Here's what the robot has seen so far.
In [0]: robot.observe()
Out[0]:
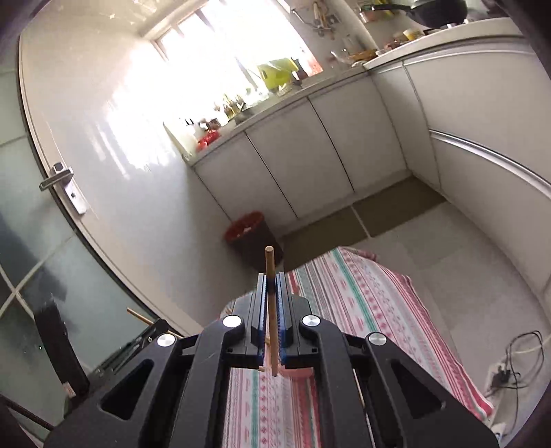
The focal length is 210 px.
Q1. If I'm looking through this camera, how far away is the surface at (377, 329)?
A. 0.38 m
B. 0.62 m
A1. A.

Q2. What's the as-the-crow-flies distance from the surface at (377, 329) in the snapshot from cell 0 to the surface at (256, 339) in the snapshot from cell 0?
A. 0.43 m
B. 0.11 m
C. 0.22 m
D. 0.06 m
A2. A.

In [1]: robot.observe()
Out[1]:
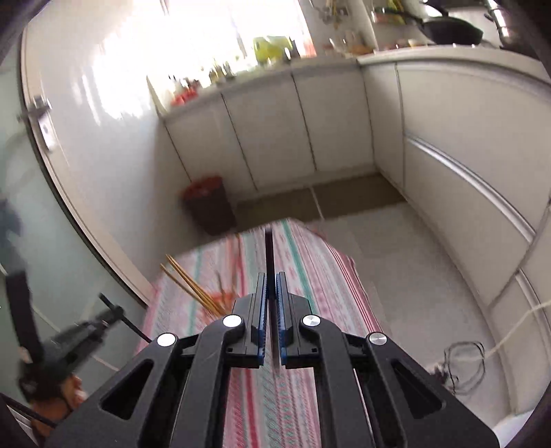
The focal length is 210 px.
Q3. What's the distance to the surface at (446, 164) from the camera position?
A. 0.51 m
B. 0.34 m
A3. A.

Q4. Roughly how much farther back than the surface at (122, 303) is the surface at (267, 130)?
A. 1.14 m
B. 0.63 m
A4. B.

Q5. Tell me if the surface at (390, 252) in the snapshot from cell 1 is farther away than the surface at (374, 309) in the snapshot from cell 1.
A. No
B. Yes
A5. B.

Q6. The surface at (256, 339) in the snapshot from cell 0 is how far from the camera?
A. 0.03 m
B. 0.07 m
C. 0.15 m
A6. B.

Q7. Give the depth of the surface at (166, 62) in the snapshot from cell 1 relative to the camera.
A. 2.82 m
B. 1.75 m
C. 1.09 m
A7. C.

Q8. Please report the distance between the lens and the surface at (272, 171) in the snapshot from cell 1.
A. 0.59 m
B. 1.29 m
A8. B.

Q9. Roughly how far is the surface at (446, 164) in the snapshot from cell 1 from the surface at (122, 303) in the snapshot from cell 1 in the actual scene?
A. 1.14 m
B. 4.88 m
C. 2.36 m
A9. A.

